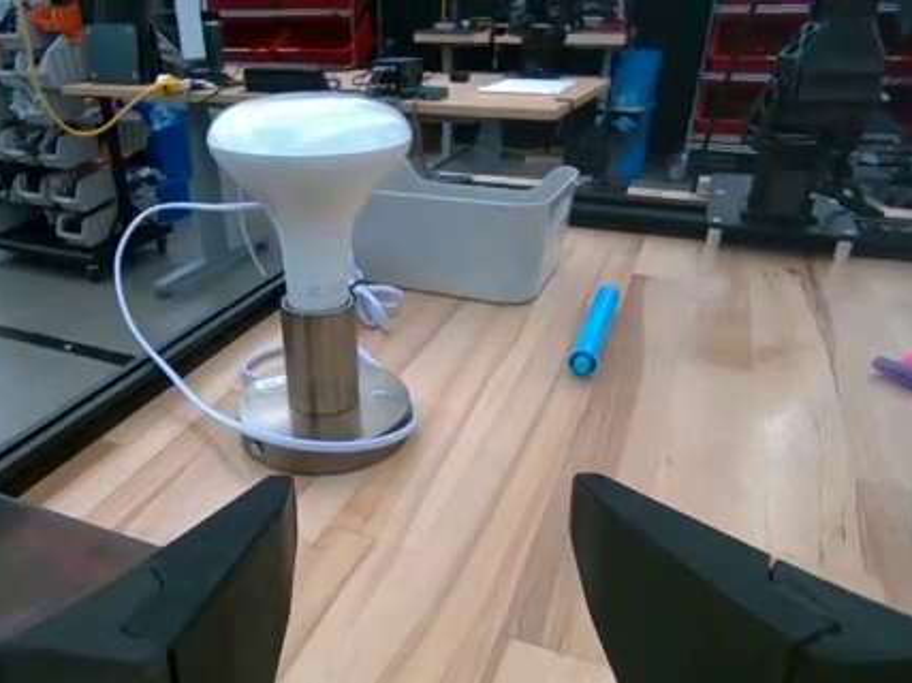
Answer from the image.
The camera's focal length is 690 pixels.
how far is the hand from the lamp at x=308, y=148 at the finger tips
Answer: 22.3cm
